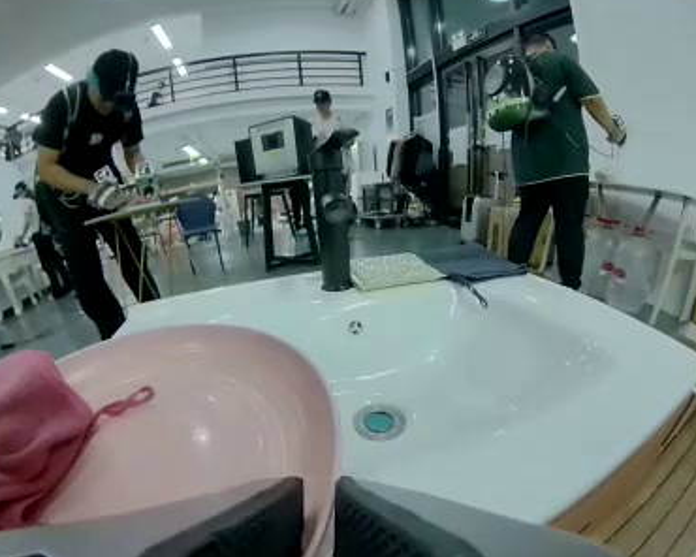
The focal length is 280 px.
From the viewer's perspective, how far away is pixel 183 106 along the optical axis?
4167mm

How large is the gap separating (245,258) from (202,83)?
11.707 ft

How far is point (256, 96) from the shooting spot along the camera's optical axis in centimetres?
458.6

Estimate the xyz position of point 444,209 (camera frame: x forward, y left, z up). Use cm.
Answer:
(448.9, -151.0, 109.8)

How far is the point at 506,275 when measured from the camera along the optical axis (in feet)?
1.432

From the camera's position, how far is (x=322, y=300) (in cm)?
38.1

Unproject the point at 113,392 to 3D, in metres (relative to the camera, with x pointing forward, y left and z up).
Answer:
(0.164, 0.179, -0.080)

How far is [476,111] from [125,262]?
4302mm

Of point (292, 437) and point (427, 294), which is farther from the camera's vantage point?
point (427, 294)

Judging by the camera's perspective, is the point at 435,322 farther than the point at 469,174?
No

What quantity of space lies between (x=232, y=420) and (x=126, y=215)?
3.732 feet

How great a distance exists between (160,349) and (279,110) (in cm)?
559.9

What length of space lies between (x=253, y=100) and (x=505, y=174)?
13.616 feet

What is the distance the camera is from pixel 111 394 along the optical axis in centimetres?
16.2

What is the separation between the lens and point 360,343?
34.9 centimetres

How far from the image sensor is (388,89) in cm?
480.9

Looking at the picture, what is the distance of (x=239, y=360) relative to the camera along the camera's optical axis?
0.182 meters

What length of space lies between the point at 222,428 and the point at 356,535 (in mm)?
112

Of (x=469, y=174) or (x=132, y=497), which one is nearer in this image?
(x=132, y=497)

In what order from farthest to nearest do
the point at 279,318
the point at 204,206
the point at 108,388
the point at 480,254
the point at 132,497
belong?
the point at 204,206
the point at 480,254
the point at 279,318
the point at 108,388
the point at 132,497

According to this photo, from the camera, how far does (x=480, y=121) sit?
3.586 meters

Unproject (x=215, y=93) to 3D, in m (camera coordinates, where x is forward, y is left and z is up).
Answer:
(4.313, 2.121, 3.243)

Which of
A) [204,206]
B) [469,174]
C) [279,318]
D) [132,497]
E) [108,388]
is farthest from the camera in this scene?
[469,174]
